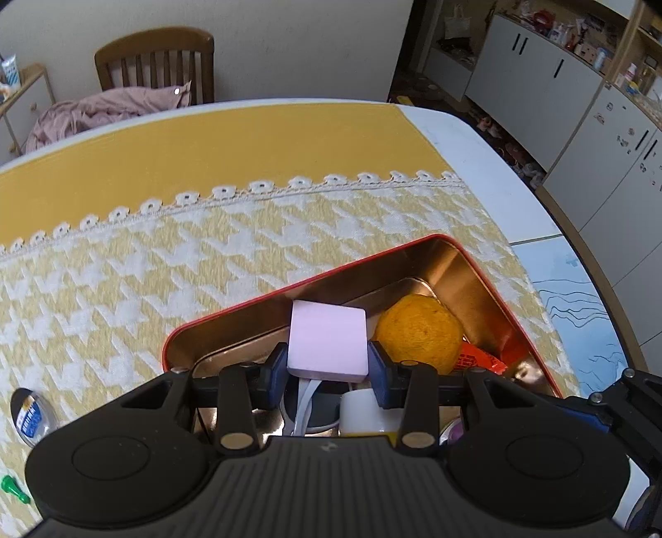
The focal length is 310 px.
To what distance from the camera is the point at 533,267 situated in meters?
0.28

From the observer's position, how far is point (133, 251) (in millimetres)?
219

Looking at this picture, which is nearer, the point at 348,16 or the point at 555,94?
the point at 348,16

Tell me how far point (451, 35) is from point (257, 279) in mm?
3029

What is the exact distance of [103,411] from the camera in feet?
0.19

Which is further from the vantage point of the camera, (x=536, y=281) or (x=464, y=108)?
(x=464, y=108)

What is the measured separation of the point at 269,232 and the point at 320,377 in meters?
0.14

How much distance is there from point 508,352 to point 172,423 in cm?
18.9

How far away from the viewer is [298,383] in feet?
0.53

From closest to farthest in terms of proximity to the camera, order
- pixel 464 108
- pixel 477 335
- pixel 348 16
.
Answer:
1. pixel 477 335
2. pixel 348 16
3. pixel 464 108

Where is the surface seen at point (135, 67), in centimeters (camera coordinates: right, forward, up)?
(-61.3, 67.2, 66.4)

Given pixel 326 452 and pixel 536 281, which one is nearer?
pixel 326 452

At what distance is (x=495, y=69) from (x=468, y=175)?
215.7 cm

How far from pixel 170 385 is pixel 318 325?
0.268 feet

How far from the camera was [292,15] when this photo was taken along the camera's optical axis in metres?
0.73

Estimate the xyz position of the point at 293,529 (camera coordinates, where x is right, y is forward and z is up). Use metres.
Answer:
(-0.006, 0.038, -0.041)

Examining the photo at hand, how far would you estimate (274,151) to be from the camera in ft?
1.00

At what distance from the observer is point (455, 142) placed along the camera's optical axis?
38.5cm

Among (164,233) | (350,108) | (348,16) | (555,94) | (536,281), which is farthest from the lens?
(555,94)

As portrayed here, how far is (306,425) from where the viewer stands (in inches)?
5.86

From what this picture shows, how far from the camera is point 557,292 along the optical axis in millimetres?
265

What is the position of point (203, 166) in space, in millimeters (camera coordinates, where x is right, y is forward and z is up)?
(-125, 281, 110)

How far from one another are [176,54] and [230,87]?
26.7 centimetres
